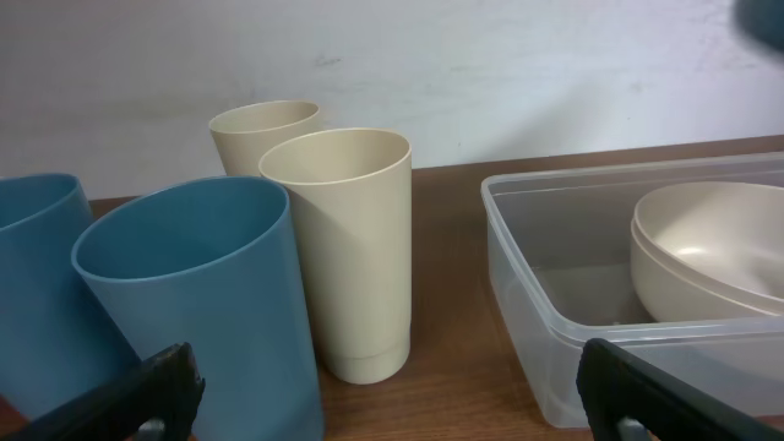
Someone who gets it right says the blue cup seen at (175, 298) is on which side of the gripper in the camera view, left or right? left
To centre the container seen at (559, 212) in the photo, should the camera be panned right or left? right
